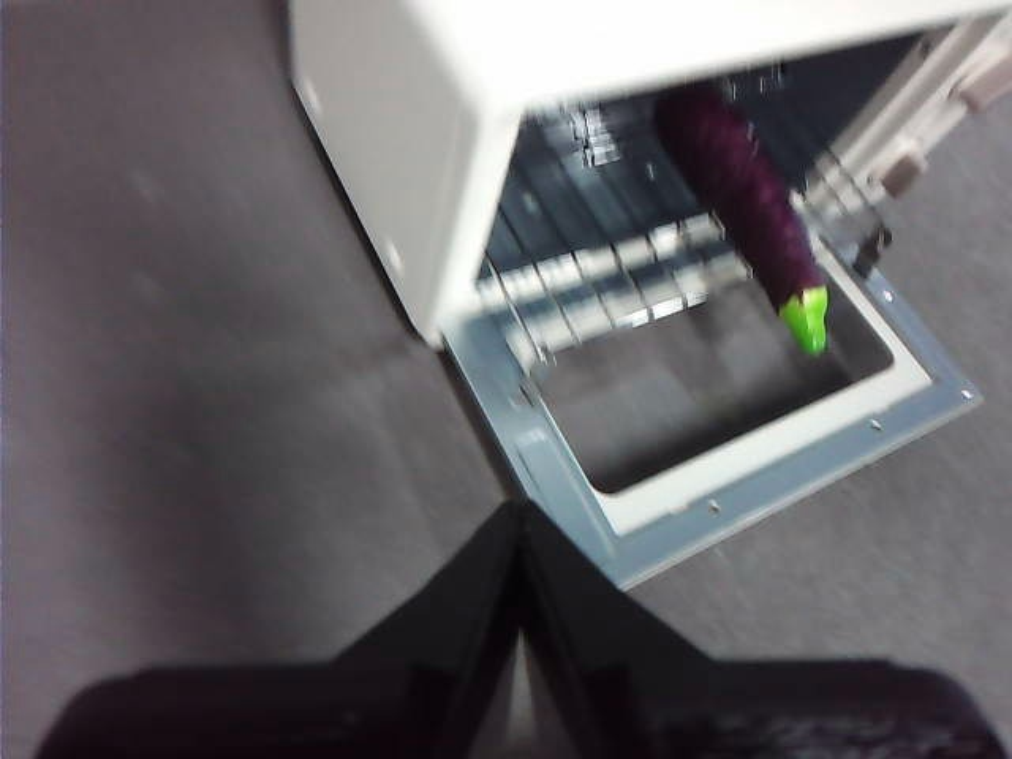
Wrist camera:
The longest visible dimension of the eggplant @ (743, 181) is 14.8 cm.
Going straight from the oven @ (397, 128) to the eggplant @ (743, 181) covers 18.0 cm.
